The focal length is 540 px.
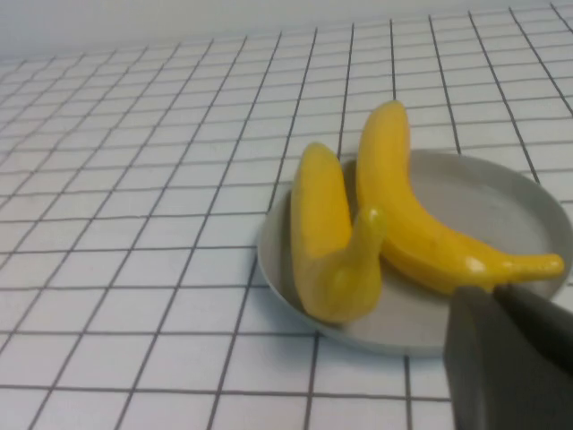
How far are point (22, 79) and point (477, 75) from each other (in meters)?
0.592

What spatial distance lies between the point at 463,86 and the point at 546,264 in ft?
0.994

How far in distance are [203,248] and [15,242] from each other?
0.529 ft

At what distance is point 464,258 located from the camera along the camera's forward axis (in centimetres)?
29.9

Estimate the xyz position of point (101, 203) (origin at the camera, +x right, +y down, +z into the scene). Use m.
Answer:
(-0.157, -0.020, 0.467)

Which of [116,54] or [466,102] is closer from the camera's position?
[466,102]

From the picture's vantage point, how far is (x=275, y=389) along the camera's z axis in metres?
0.291

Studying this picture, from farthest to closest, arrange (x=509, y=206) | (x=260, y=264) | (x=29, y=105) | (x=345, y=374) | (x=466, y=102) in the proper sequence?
(x=29, y=105) > (x=466, y=102) > (x=509, y=206) > (x=260, y=264) > (x=345, y=374)

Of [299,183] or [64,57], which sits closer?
[299,183]

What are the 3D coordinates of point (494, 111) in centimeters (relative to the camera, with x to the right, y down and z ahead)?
(19.1, -10.5, 49.9)

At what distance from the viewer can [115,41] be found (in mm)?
796

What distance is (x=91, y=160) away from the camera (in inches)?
21.00

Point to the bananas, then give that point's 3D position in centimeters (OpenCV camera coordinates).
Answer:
(326, 233), at (2.4, 0.4, 31.3)

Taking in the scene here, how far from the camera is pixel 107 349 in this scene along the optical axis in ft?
1.087

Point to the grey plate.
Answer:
[484,205]

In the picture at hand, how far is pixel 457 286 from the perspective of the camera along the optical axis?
30.2 centimetres

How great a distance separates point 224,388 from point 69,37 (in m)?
0.683

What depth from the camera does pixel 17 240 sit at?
0.440 metres

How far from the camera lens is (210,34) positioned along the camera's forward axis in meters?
0.775
